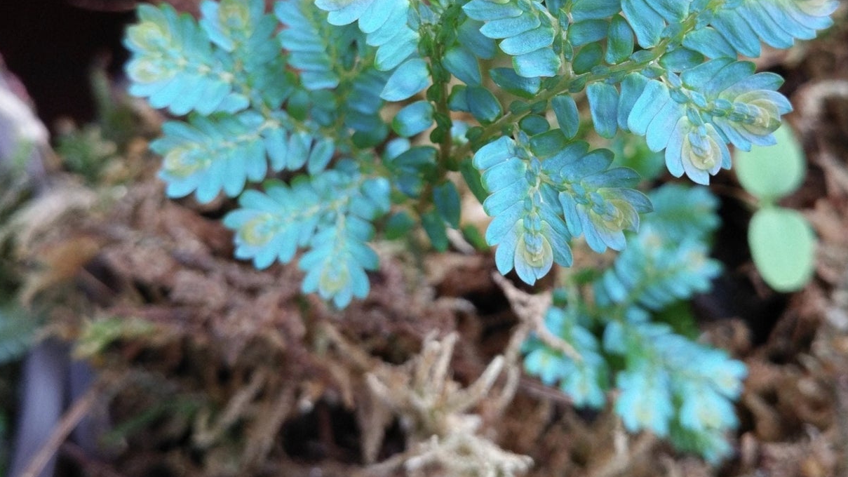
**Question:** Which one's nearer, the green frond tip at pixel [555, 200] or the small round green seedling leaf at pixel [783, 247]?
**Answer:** The green frond tip.

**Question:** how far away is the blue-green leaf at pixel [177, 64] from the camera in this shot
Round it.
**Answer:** 4 inches.

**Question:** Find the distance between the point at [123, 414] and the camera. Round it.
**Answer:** 6 inches.

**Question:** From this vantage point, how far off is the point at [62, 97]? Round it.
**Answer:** 7 inches.

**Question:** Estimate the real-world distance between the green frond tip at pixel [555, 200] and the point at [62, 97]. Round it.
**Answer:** 4 inches.

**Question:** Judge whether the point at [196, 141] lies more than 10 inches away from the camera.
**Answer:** No.

